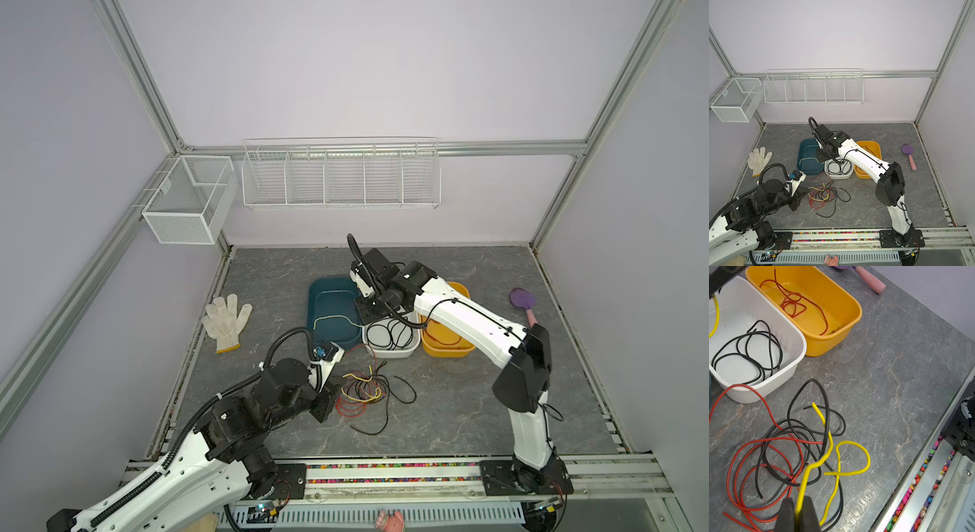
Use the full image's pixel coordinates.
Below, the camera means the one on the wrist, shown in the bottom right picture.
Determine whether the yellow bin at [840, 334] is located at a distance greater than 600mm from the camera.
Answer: no
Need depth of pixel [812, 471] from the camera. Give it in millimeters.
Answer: 287mm.
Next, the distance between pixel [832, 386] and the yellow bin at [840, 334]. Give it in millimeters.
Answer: About 95mm apart.
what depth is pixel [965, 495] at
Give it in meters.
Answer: Around 0.375m.
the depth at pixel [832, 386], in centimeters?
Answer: Looks like 37.9cm.
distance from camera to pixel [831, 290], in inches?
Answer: The camera is 17.3in from pixel [831, 290].
